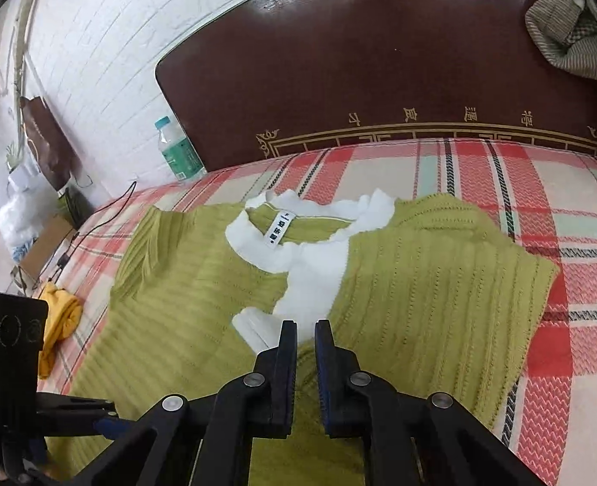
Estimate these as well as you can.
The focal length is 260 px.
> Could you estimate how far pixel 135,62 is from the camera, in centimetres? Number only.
36.9
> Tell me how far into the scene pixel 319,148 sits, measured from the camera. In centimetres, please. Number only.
37.0
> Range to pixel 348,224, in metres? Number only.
0.217
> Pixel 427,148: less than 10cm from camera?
no
